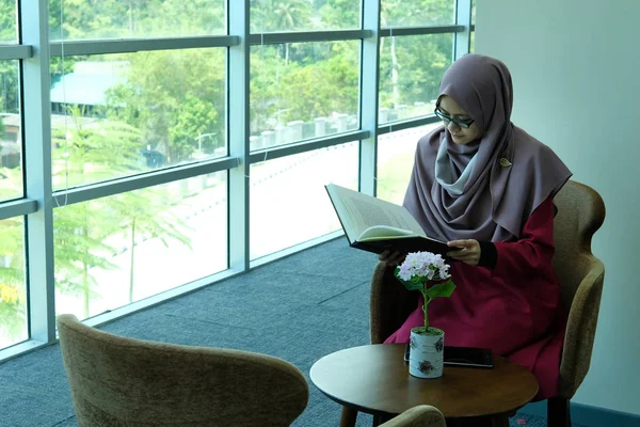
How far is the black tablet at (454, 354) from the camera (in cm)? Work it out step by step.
Endpoints: (404, 353), (493, 358)
True size ≈ 22.9 cm
Size in the image = √((493 − 404)² + (358 − 353)²) = 89 px
Focal length ≈ 960 px
Depth = focal length × true size ÷ size in the image = 960 × 22.9 ÷ 89 = 247.0 cm
